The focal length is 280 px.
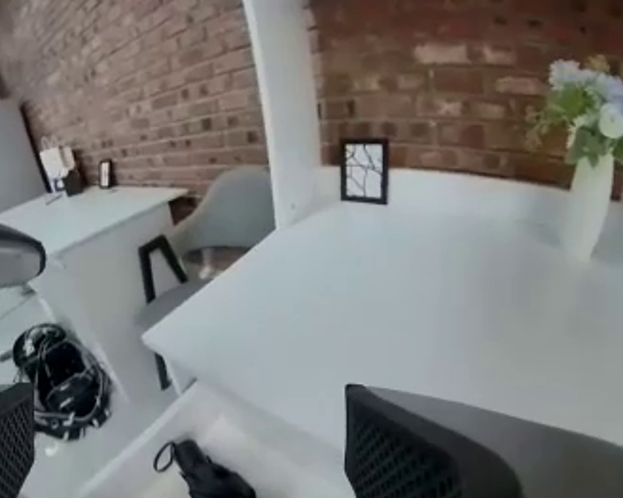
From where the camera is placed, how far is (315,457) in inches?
13.14

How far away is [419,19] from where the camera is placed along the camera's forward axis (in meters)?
0.58

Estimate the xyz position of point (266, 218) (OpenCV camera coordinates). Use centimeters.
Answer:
(-13.6, -9.4, 89.5)

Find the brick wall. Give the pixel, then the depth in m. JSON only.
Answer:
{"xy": [142, 10], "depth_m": 0.719}

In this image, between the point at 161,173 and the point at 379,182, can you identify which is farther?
the point at 161,173

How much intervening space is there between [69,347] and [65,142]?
1225mm

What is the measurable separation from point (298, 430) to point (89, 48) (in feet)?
5.00

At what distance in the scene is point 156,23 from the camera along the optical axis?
73.8 cm

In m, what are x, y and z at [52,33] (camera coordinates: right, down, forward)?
(-1.196, -1.172, 0.852)

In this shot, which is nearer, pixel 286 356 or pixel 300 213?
pixel 286 356

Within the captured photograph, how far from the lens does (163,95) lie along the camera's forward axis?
87.6 centimetres

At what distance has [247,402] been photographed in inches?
9.89

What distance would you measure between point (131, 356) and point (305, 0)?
1.26m

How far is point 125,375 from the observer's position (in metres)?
0.90

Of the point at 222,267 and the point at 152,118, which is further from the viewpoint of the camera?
the point at 222,267

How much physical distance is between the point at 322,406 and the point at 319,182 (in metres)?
0.58

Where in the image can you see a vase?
(589, 199)

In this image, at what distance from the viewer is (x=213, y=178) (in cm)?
98.0

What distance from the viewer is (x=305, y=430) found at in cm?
23.3
